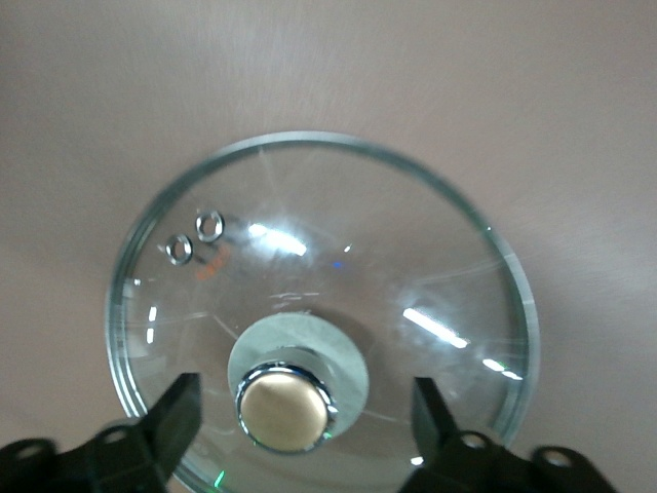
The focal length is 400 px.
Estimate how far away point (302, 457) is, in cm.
24.5
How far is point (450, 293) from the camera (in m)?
0.21
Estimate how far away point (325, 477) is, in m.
0.25
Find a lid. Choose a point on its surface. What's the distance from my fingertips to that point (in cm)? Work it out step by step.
Where the fingertips would meet: pixel (306, 401), depth ≈ 16.4 cm
Lid: pixel (309, 271), depth ≈ 22.1 cm
Forward = object depth - fingertip depth = 22.1 - 16.4 = 5.7 cm
Right of the fingertips ≈ -0.2 cm
Down from the fingertips ≈ -5.1 cm
Distance = √(forward² + right² + down²) = √(5.7² + (-0.2)² + (-5.1)²) = 7.7 cm
